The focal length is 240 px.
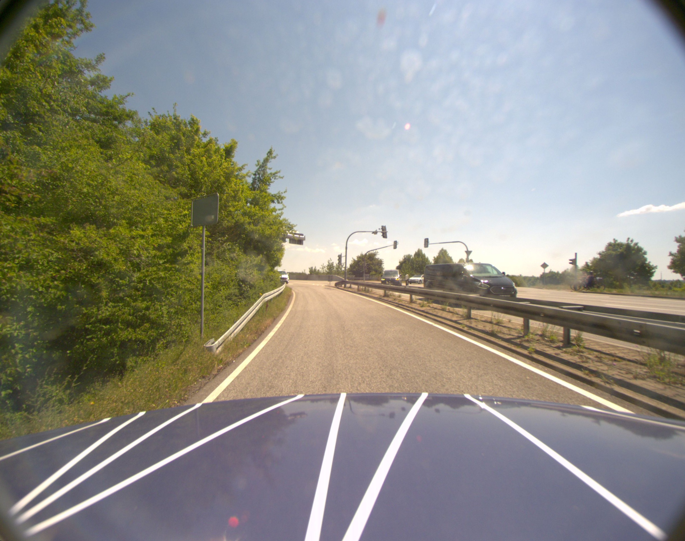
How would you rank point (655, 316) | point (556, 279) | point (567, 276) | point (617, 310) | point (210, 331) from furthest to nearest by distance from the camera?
point (556, 279)
point (567, 276)
point (617, 310)
point (655, 316)
point (210, 331)

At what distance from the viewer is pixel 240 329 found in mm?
6331

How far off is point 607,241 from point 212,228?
187ft

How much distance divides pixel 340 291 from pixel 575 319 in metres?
16.9

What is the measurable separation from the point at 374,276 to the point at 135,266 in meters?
46.8

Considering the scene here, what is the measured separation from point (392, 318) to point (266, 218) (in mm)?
10014

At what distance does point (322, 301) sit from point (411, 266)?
4335 cm

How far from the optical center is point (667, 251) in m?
23.8

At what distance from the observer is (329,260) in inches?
2089

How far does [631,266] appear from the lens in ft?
120

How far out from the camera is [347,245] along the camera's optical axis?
23.5 m

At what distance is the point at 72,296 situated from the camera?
136 inches

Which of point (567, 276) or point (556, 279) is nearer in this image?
point (567, 276)

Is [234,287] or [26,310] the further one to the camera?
[234,287]

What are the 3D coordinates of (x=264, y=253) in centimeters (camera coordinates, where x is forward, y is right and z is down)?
(1443, -477, -119)

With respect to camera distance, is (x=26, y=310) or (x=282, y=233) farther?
(x=282, y=233)

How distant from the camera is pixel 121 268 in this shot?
148 inches

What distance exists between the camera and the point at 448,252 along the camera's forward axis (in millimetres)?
54703

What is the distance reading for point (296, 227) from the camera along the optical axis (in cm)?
1674

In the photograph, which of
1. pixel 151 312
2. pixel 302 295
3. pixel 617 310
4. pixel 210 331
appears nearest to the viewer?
pixel 151 312

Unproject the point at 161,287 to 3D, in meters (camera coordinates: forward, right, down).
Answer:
(4.15, -3.15, 0.24)

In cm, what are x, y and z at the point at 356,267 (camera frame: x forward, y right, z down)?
(5129, 277, -111)

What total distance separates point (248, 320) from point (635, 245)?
179 feet
